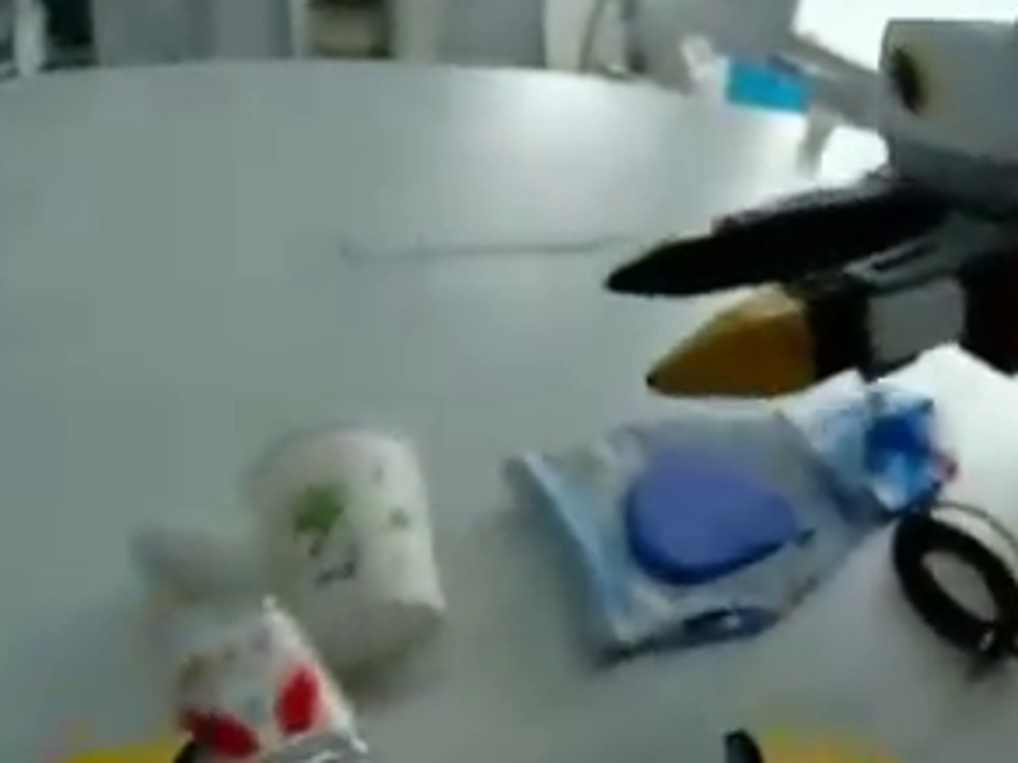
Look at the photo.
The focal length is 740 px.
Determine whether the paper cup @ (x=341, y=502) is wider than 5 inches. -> Nope.
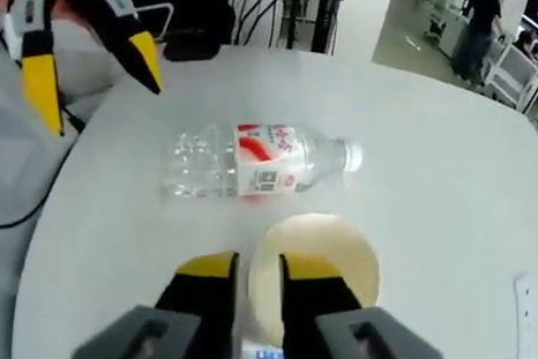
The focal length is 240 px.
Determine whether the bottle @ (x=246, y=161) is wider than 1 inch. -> Yep.
